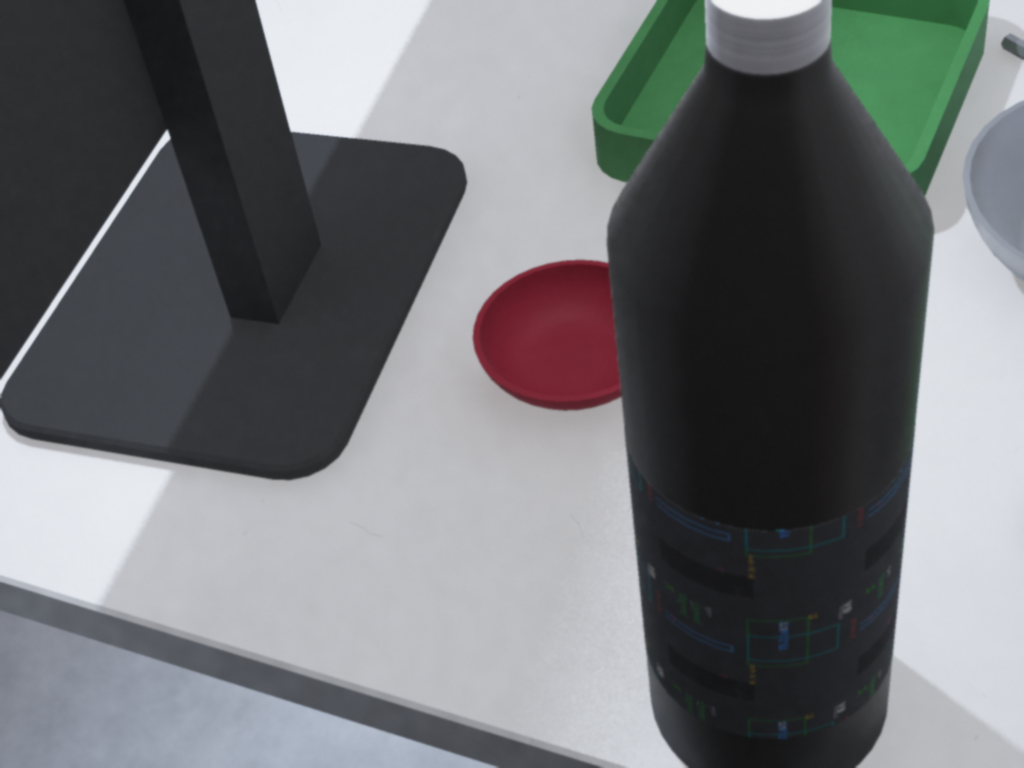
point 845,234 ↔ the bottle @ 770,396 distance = 48 mm.
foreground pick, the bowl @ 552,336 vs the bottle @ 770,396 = The bottle.
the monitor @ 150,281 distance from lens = 799 mm.
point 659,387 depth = 452 mm.
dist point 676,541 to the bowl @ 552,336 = 263 mm.
